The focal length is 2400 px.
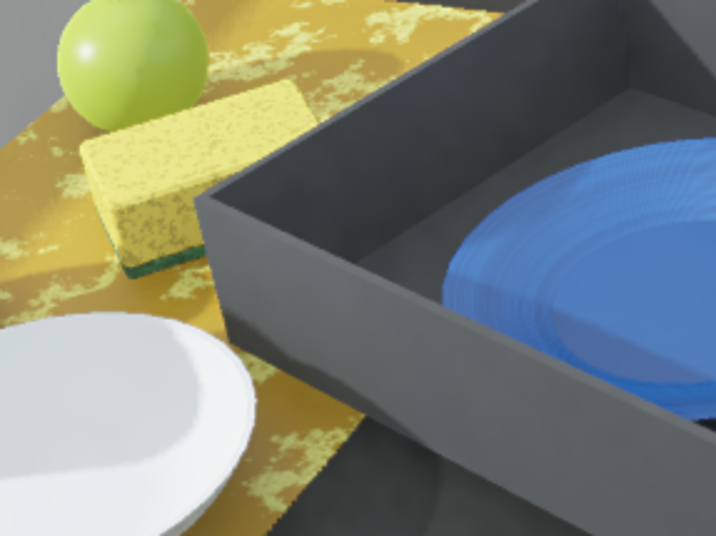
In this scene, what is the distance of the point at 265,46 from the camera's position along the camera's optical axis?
128.7cm

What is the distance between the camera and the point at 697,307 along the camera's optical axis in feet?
3.271

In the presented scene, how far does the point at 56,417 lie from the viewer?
3.325 feet

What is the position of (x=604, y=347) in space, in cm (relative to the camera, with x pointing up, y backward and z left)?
(-3.3, -98.5, -10.1)

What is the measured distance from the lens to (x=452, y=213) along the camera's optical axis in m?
1.105

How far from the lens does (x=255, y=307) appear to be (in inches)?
40.12

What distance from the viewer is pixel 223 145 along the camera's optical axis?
1119 millimetres

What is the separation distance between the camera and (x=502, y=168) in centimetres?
113.0

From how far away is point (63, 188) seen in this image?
1196 millimetres

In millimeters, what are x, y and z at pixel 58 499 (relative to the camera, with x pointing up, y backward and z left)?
(-93, -974, 120)

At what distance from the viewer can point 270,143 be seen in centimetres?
111.3
